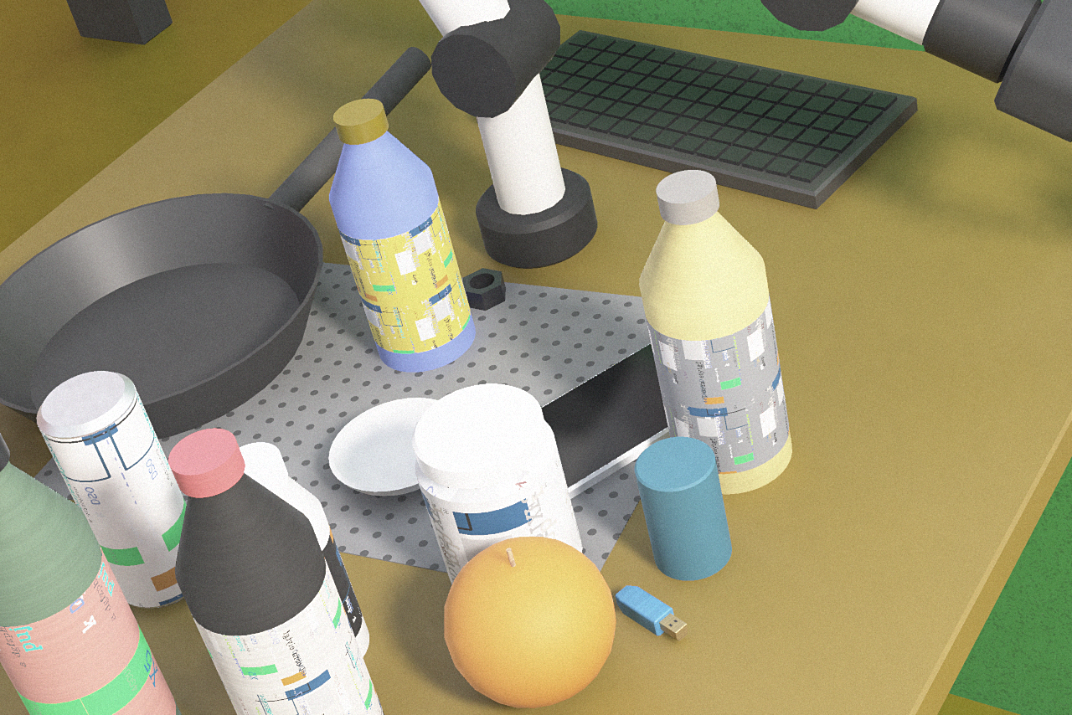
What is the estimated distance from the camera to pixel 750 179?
1.182 metres

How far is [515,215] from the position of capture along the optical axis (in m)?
1.163

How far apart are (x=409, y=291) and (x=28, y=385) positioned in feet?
0.938

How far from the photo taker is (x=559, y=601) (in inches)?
32.63

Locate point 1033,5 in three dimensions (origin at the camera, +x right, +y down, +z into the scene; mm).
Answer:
(262, -186, 934)

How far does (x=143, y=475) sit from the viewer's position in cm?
93.3

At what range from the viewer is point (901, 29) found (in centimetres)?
95.9

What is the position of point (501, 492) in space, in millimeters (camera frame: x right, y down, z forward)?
(-17, 67, 874)

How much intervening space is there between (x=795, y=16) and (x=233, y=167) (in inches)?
21.45

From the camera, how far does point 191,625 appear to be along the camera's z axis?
0.968 m

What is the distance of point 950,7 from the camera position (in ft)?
3.076

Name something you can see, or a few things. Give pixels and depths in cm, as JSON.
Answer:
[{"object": "bottle", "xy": [398, 244], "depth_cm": 105.0}, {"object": "pan", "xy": [178, 293], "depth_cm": 122.9}]

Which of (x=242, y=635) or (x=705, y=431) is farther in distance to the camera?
(x=705, y=431)

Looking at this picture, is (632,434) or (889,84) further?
(889,84)

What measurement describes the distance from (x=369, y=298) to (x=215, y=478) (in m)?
0.347

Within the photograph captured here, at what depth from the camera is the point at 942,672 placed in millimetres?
848

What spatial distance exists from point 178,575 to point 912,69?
0.721m

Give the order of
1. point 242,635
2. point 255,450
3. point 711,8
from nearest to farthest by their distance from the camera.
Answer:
point 242,635 < point 255,450 < point 711,8
